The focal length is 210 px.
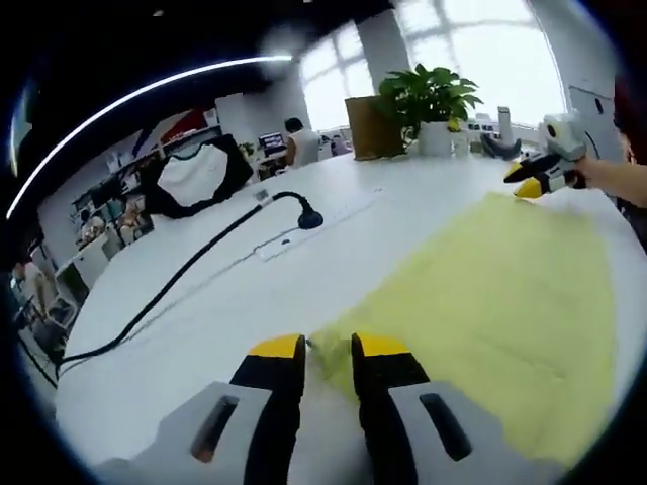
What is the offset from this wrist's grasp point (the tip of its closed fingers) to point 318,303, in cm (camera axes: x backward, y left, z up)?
(-4.3, 0.7, -0.1)

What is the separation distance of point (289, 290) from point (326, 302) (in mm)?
41

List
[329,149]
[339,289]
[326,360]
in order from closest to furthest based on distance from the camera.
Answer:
[326,360]
[339,289]
[329,149]

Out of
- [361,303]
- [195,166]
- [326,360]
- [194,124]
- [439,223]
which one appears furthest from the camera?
[194,124]

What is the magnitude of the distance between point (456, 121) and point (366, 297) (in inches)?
29.97

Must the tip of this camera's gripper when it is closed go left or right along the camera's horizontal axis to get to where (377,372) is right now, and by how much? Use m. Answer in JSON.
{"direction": "right", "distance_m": 0.021}

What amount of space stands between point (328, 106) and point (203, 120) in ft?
9.344

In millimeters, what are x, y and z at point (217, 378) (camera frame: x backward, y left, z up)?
(-110, 79, -97)

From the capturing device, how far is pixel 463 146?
61.2cm

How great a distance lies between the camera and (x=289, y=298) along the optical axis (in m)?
0.178

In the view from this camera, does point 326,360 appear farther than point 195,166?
No

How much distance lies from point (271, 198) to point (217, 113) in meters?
5.053

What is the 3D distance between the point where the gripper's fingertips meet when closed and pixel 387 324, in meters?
0.041

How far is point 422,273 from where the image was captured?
0.167 metres

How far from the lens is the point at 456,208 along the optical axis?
26.9 centimetres

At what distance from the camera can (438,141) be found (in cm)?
64.1

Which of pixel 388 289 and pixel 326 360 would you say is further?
pixel 388 289

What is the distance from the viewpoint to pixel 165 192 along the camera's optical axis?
0.613 m

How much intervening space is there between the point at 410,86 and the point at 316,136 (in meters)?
2.045

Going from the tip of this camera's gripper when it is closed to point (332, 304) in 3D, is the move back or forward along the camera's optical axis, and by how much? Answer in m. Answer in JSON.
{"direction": "forward", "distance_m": 0.040}

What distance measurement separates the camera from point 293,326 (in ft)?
0.488

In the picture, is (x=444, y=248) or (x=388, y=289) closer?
(x=388, y=289)

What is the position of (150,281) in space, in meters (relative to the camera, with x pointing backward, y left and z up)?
(-0.250, 0.297, -0.068)

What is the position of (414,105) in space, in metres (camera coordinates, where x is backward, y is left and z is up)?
(-0.599, -0.296, 0.474)

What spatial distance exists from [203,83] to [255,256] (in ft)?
16.017

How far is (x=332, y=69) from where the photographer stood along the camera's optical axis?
2653 mm

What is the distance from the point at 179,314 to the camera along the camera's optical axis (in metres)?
0.175
